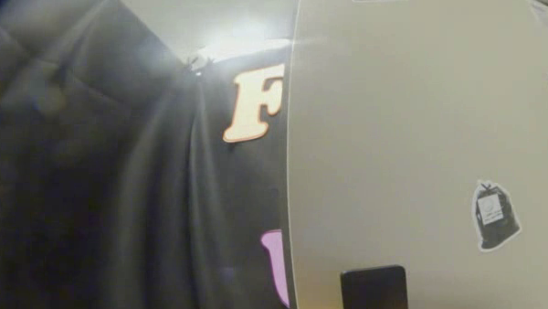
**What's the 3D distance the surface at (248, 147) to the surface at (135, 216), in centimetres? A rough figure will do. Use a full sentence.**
The segment joining the surface at (248, 147) and the surface at (135, 216) has a length of 39 cm.

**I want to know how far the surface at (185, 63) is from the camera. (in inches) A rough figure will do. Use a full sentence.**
The distance between the lens and the surface at (185, 63) is 43 in.

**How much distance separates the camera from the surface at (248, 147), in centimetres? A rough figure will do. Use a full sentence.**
The surface at (248, 147) appears at a camera distance of 82 cm.

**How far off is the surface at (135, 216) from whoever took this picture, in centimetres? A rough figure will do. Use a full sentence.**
Relative to the camera, the surface at (135, 216) sits at a depth of 78 cm.

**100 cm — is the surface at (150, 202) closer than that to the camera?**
yep

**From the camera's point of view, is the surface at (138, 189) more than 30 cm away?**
yep

